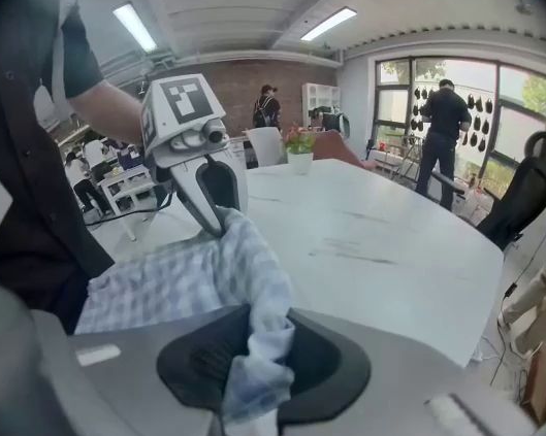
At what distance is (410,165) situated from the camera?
2422 mm

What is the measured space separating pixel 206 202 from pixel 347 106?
484.9cm

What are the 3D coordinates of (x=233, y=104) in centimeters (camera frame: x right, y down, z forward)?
(-87.4, -259.9, 309.5)

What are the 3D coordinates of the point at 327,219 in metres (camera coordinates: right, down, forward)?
(0.099, 0.001, 0.273)

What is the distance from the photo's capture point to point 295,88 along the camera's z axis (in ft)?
10.737

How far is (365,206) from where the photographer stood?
12.02 inches

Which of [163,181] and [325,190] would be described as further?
[325,190]

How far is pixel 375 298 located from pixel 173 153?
281 millimetres

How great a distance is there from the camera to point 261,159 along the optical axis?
128.7 cm

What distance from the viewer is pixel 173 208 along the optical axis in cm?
35.6

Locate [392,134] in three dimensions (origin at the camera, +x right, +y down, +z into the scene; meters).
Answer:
(2.576, -1.853, 2.699)

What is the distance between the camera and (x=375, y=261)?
18.4cm

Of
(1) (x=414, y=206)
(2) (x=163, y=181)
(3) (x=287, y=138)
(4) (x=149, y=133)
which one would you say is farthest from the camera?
(3) (x=287, y=138)

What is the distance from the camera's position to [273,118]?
8.336 feet

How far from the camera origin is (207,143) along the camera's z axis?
179mm

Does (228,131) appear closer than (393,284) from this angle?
No

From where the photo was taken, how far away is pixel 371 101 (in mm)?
2878

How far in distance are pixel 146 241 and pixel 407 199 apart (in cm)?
60.7

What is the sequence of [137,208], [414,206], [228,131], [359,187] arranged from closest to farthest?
[414,206], [359,187], [137,208], [228,131]

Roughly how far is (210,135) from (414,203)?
45.9cm

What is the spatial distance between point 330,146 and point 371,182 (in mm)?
850

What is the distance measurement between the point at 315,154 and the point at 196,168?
1.297m

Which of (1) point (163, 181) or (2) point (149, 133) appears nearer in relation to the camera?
(2) point (149, 133)
